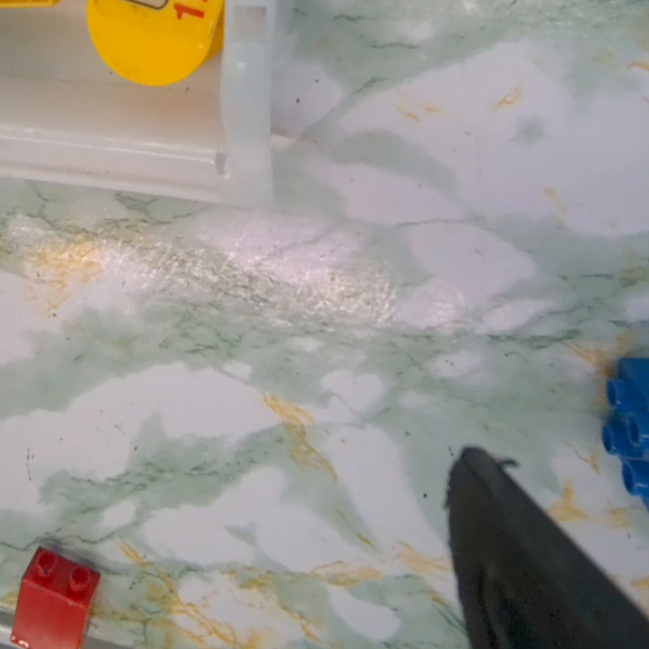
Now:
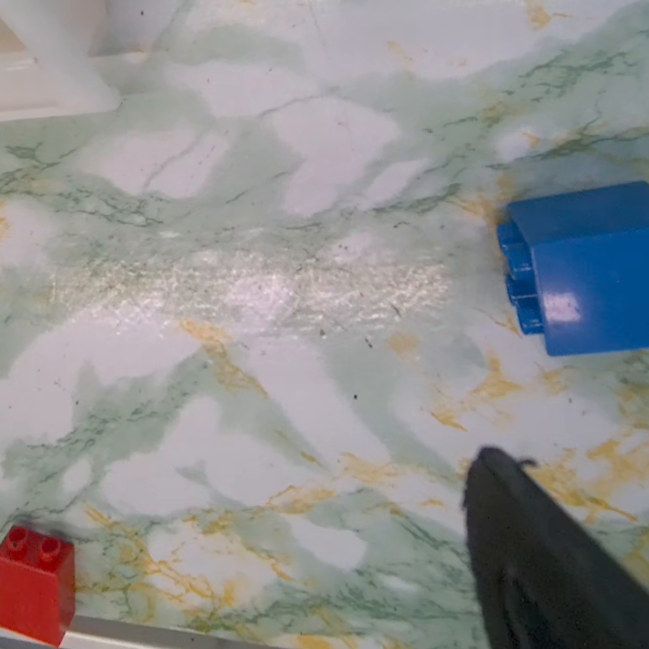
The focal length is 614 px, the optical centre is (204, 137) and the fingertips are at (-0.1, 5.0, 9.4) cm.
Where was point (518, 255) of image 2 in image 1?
[642, 422]
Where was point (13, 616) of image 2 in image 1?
[29, 632]
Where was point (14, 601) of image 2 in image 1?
[33, 620]
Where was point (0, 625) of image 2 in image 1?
[13, 637]
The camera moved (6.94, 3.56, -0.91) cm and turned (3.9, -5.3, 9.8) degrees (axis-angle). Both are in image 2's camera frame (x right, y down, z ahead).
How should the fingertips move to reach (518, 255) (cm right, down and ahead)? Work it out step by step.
In image 1: (642, 422)
Lens distortion: small
With the camera's turn undone = (642, 422) rotated by (-3.9, 5.3, -9.8) degrees = (803, 406)
Parallax in x = 803 − 518 = 285 px
Pixels from centre = 803 − 204 = 599 px
Depth = (focal length × move right − pixels from centre × move ahead) / parallax = (614 × 6.94 − 599 × (-0.91)) / 285 = (4261.16 − (-545.09)) / 285 = 4806.25 / 285 = 16.9 cm
Right of the camera ≈ 8.7 cm
Down from the camera ≈ 3.0 cm
Offset = (right, down, depth) − fingertips = (8.7, 3.0, 16.9) − (-0.1, 5.0, 9.4) = (8.8, -2.0, 7.5) cm
Between the fingers? no
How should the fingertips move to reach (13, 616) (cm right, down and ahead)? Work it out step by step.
In image 1: (29, 632)
Lens distortion: small
With the camera's turn undone = (29, 632) rotated by (-3.9, 5.3, -9.8) degrees = (173, 715)
Parallax in x = 173 − 13 = 160 px
Pixels from centre = 173 − 204 = -31 px
Depth = (focal length × move right − pixels from centre × move ahead) / parallax = (614 × 6.94 − (-31) × (-0.91)) / 160 = (4261.16 − 28.21) / 160 = 4232.95 / 160 = 26.5 cm
Right of the camera ≈ -8.4 cm
Down from the camera ≈ 19.6 cm
Offset = (right, down, depth) − fingertips = (-8.4, 19.6, 26.5) − (-0.1, 5.0, 9.4) = (-8.3, 14.6, 17.1) cm
Between the fingers? no
